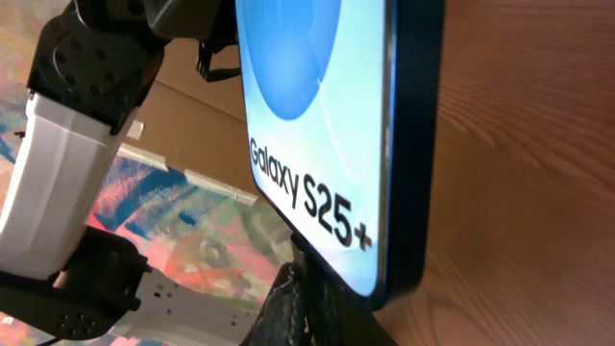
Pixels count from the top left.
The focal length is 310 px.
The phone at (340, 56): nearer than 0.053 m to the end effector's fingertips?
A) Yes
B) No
B) No
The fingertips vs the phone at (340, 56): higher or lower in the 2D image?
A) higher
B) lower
B) lower
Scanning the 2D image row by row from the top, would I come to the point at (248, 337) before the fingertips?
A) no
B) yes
A) no
